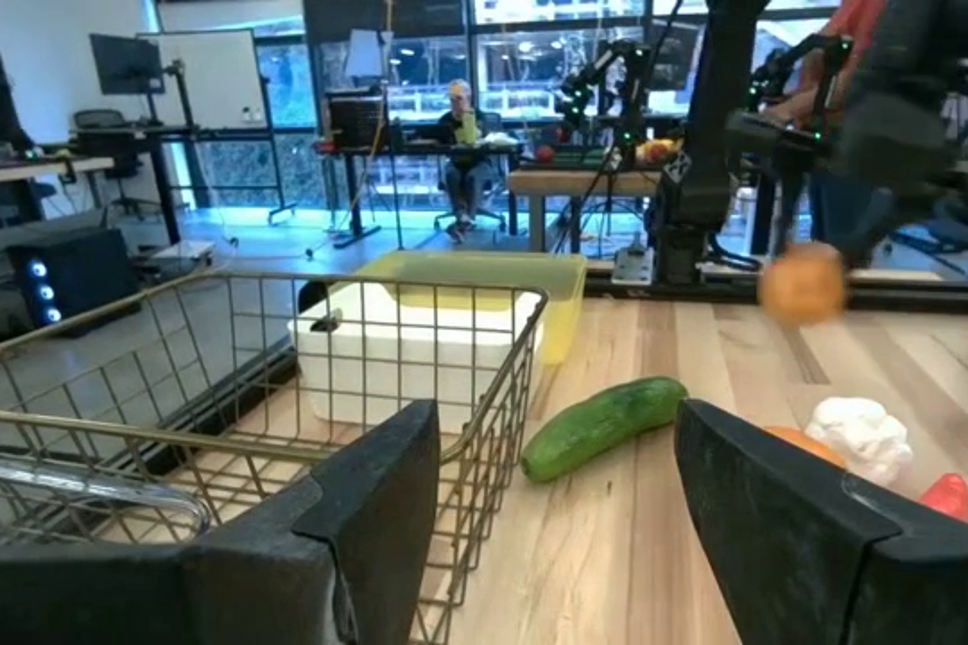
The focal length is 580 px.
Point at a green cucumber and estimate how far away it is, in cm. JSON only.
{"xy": [631, 409], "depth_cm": 42.2}
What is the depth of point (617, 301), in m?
0.73
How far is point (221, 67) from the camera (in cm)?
406.0
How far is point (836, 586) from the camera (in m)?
0.06
